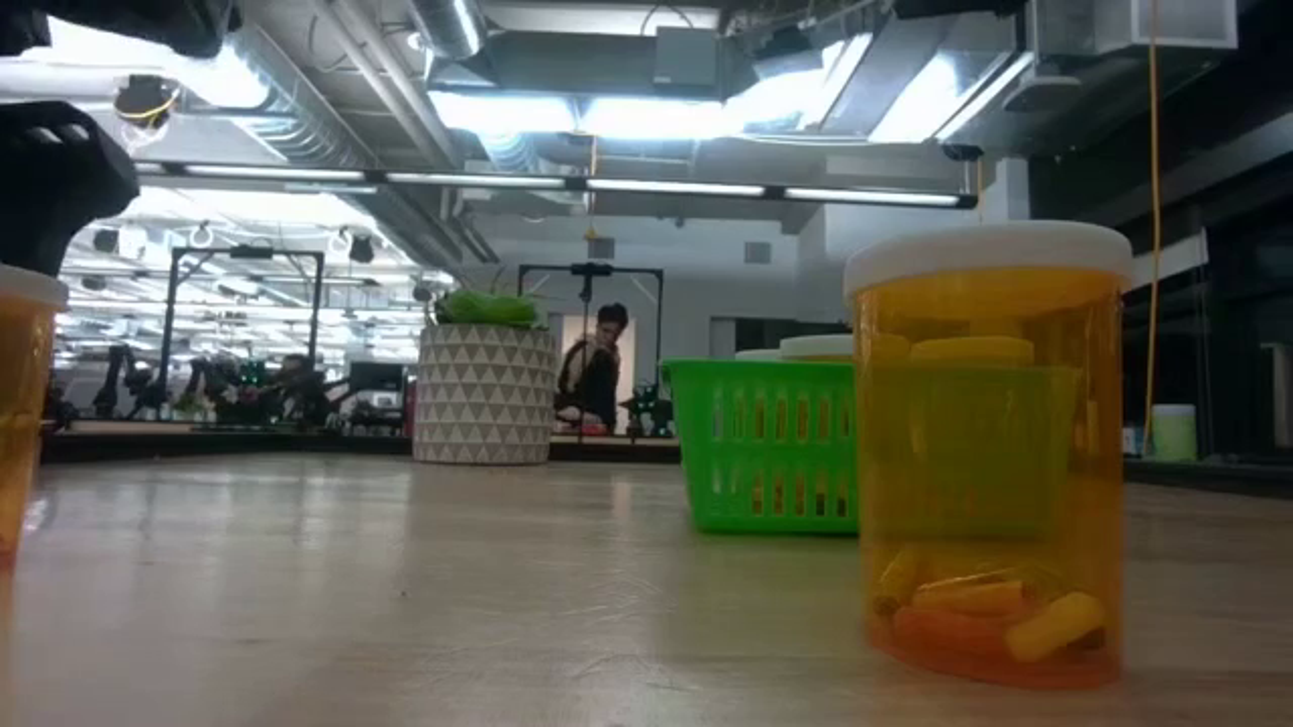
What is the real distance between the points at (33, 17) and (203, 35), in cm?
4.2
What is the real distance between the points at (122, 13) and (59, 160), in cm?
8.3
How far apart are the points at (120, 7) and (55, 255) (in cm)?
7.7
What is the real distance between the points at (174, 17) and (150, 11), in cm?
0.6
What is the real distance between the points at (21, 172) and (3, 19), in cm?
4.4
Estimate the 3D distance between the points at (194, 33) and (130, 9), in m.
0.01
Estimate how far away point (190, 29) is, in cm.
18.6
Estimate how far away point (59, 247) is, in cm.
20.3
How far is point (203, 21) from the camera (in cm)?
18.0
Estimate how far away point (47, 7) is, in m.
0.18
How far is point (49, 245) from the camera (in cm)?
19.8
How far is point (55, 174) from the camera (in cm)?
19.8
